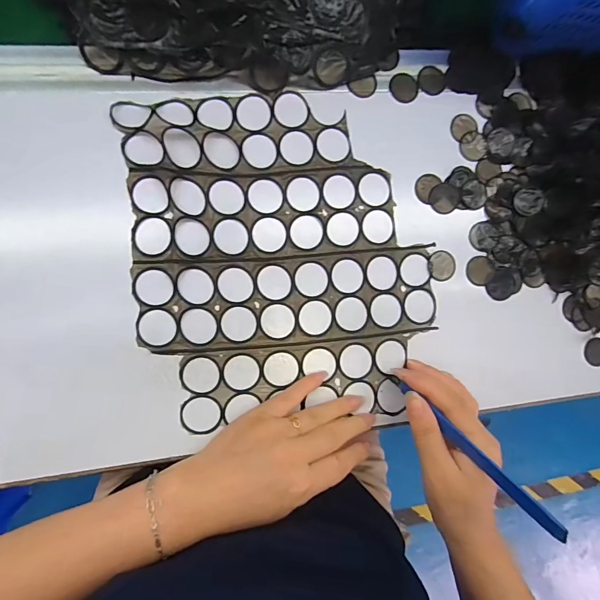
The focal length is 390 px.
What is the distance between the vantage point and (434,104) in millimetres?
364

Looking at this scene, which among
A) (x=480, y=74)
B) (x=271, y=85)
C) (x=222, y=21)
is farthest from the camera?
(x=480, y=74)

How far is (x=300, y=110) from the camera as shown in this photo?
1.115ft

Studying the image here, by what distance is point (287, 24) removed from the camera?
0.309 metres

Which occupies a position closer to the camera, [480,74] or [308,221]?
[308,221]

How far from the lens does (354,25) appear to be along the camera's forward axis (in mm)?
326

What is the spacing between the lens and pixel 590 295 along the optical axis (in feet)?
1.290

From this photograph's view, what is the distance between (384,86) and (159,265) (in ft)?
0.846

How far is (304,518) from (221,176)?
28.5cm

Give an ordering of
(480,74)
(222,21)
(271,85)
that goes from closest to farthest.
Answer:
(222,21) < (271,85) < (480,74)

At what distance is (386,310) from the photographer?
1.152 ft

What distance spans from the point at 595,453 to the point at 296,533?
1379 millimetres

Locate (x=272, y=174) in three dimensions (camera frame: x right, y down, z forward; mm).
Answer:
(-24, -107, 334)

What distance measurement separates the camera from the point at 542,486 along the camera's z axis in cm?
121.2

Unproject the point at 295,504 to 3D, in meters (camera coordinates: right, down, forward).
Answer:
(-0.004, 0.146, 0.274)

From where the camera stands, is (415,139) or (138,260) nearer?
(138,260)

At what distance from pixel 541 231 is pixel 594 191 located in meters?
0.051

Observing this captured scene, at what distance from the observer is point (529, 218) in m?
0.375

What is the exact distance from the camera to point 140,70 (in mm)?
313

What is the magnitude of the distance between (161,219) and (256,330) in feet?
0.397

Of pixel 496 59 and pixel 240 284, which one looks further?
pixel 496 59

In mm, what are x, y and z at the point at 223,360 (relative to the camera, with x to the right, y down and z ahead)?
(-65, 52, 324)

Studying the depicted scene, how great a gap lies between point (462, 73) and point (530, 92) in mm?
72
